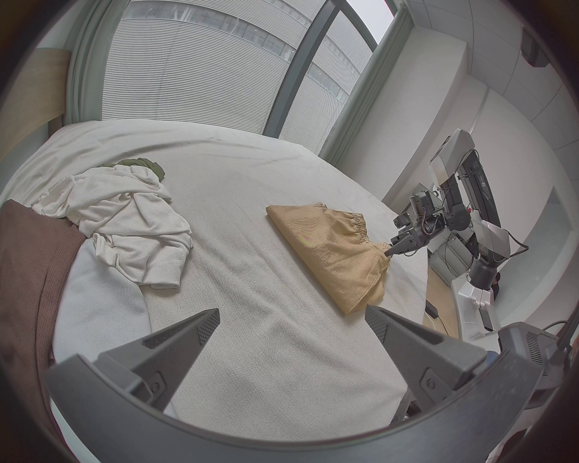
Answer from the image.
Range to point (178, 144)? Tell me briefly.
Point (178, 144) appears at a camera distance of 42.1 cm.

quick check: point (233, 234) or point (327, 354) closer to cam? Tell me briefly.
Point (233, 234) and point (327, 354) differ in depth, and the closer of them is point (327, 354).

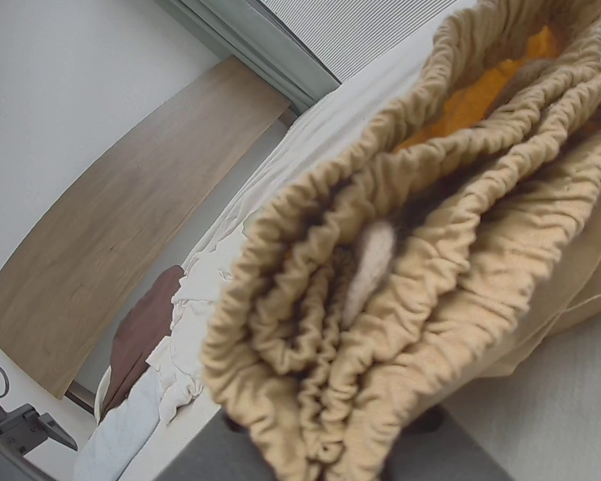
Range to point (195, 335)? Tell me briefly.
Point (195, 335) appears at a camera distance of 31.8 cm.

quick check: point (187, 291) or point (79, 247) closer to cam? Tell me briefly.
Point (187, 291) and point (79, 247) differ in depth, and the closer of them is point (187, 291).

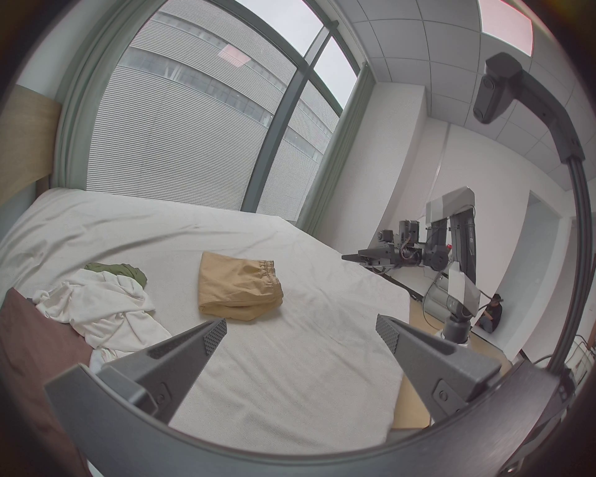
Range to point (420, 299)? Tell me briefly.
Point (420, 299) appears at a camera distance of 209.2 cm.

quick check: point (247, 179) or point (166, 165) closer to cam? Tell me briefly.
Point (247, 179) and point (166, 165) differ in depth, and the closer of them is point (166, 165).

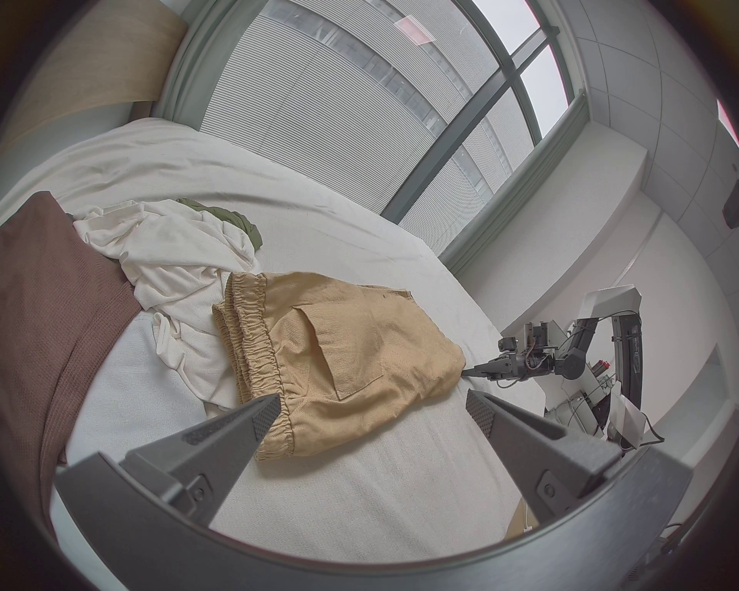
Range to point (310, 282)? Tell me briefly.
Point (310, 282) appears at a camera distance of 25.6 cm.

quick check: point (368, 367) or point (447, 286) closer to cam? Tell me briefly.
Point (368, 367) and point (447, 286) differ in depth, and the closer of them is point (368, 367).

